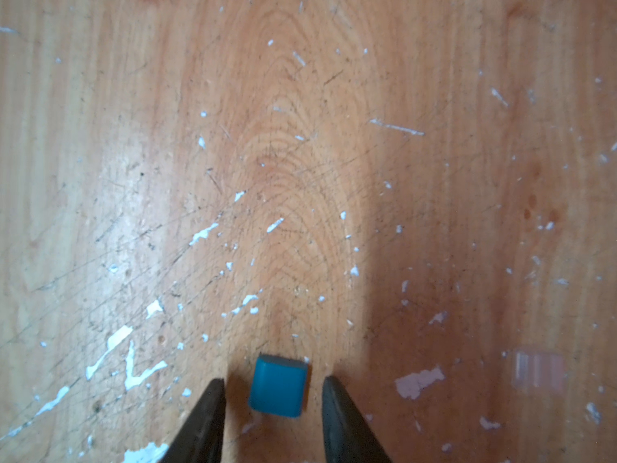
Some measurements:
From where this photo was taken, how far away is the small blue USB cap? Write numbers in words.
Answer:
Ten centimetres
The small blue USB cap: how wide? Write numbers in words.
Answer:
Two centimetres
